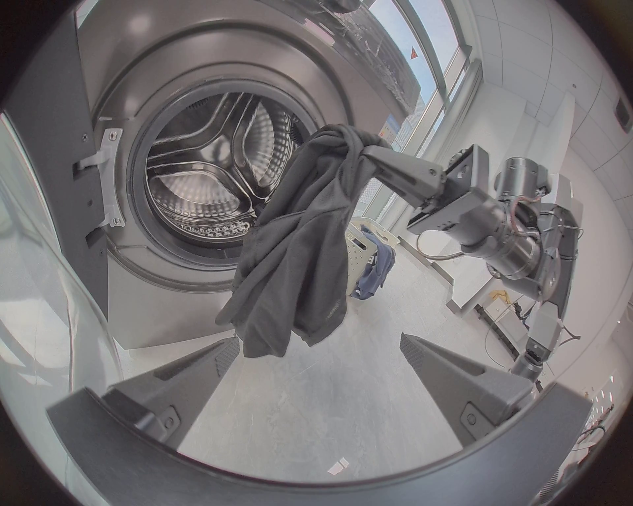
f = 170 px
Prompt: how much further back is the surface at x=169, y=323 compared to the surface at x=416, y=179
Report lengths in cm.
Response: 18.6

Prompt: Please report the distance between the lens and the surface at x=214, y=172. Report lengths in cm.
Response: 42.7

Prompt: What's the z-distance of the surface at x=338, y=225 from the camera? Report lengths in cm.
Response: 13.0

